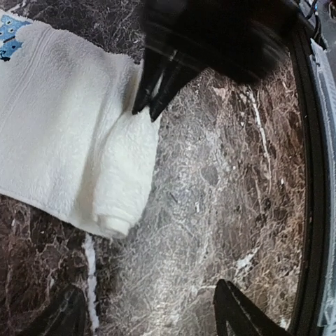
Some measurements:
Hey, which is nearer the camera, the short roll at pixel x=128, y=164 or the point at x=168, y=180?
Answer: I'd say the short roll at pixel x=128, y=164.
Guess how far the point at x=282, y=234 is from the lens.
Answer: Roughly 8.2 in from the viewpoint.
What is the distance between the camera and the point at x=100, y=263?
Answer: 5.6 in or so.
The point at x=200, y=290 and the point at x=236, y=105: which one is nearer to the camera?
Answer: The point at x=200, y=290.
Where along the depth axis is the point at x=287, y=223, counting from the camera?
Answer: Depth: 8.5 in.
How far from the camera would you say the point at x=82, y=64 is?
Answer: Depth: 6.2 in.
